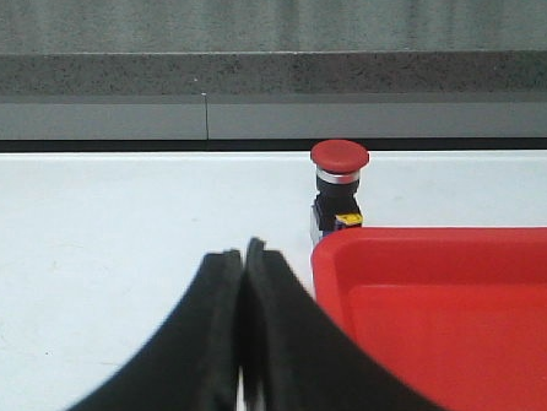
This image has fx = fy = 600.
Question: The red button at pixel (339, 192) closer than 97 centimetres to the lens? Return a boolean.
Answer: True

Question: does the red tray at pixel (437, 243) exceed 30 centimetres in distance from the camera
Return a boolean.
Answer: True

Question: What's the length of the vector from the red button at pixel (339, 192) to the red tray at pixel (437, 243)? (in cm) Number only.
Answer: 6.9

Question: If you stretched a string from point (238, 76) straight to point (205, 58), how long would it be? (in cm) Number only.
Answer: 3.3

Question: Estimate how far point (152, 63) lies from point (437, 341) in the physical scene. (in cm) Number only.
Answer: 32.2

